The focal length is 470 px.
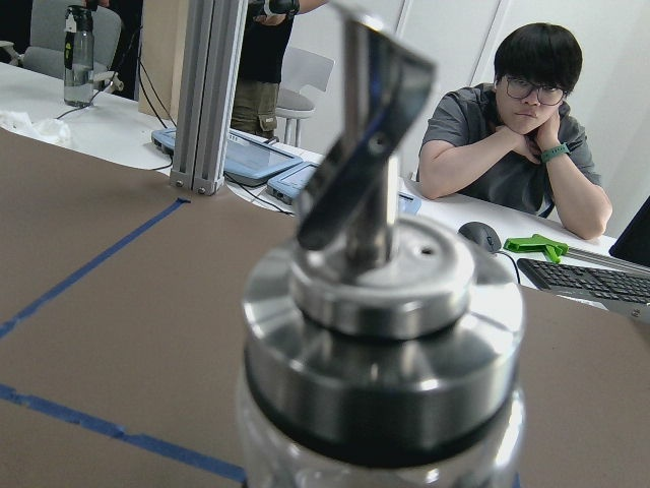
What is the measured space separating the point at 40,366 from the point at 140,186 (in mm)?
341

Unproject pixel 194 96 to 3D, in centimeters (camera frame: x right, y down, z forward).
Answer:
(-16.4, -18.2, 58.4)

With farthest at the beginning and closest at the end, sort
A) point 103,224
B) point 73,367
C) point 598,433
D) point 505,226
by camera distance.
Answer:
point 505,226, point 103,224, point 598,433, point 73,367

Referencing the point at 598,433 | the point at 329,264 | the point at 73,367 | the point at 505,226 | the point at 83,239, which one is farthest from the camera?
the point at 505,226

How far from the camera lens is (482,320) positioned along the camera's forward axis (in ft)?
0.565

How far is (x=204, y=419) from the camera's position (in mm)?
327

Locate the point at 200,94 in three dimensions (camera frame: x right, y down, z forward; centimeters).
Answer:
(-15.5, -18.4, 58.1)

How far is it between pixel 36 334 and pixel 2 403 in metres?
0.067

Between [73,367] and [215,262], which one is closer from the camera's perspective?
[73,367]

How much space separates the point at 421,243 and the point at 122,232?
42.6cm

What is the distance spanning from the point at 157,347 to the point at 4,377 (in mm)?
103

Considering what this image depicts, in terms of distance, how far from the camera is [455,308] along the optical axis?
0.536 feet

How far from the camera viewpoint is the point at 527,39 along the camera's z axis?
1069 millimetres

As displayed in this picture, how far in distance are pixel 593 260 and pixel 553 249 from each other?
115 mm

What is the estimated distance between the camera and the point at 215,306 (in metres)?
0.442

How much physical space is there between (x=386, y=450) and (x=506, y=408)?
0.189 feet

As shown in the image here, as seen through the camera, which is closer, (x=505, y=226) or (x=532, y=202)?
(x=505, y=226)

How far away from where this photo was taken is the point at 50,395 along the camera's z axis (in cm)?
31.4

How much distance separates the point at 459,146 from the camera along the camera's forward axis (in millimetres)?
1204

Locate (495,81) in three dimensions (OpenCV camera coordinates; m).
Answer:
(0.426, -0.405, 1.184)

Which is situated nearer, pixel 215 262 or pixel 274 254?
pixel 274 254

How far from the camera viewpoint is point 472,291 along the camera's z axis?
0.177 metres

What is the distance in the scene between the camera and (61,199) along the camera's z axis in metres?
0.550
